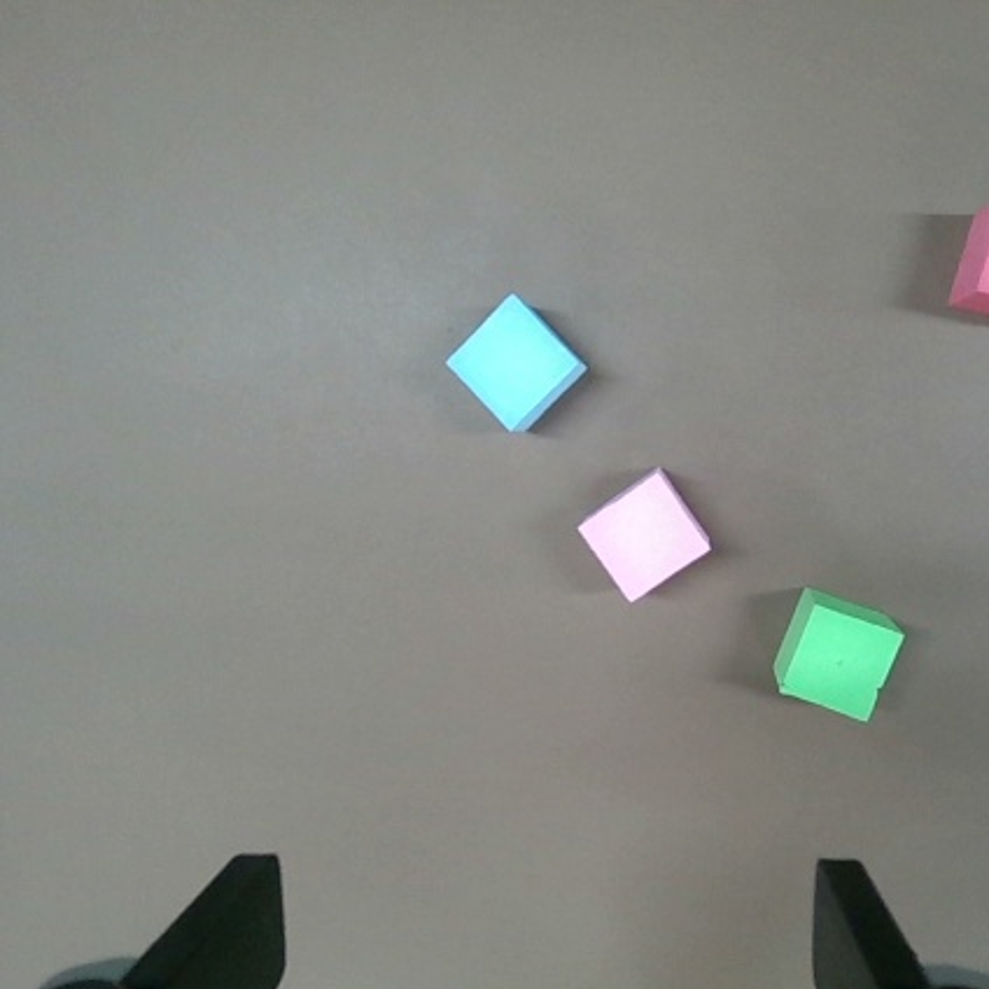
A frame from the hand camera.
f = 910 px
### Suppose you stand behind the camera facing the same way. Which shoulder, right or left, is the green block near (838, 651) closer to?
right

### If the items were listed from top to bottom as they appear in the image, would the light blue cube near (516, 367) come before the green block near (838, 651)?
yes

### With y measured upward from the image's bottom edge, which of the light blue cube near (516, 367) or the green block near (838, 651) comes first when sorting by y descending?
the light blue cube

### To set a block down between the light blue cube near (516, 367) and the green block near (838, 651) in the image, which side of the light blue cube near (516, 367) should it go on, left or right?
right

